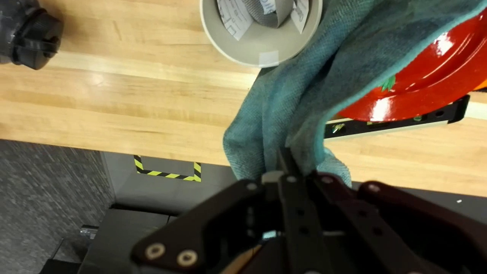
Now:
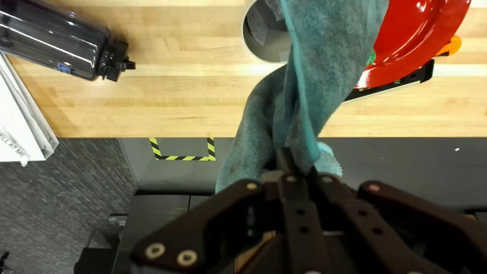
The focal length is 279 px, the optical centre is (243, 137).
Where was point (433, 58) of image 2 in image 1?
[469, 94]
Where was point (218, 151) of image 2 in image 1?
[205, 172]
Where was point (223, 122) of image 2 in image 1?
[191, 142]
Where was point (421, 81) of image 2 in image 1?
[449, 122]
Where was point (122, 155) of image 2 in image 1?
[101, 163]
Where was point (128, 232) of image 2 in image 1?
[96, 249]
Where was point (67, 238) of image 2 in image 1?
[34, 245]
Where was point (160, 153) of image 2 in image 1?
[142, 167]
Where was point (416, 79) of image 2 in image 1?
[443, 118]
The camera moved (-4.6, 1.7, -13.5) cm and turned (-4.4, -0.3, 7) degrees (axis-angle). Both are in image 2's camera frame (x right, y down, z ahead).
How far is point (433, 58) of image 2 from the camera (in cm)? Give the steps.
In image 1: (469, 94)
Lens distortion: small
Without the rotation = (469, 94) rotated by (4.4, 0.3, -7) degrees = (467, 43)
Shift in x = 467 - 433 = 34 px
Pixels from centre = 467 - 243 = 224 px
Depth = (focal length × move right - pixels from centre × move ahead) / shift = (279 × (-4.6) - 224 × (-13.5)) / 34 = (-1283.4 - (-3024)) / 34 = 1740.6 / 34 = 51.2 cm
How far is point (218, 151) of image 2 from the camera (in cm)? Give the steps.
In image 1: (205, 172)
Lens distortion: small
Without the rotation = (205, 172) rotated by (4.4, 0.3, -7) degrees = (210, 155)
Shift in x = 210 - 218 = -8 px, too small to triangulate
Depth by eye ≈ 207.2 cm
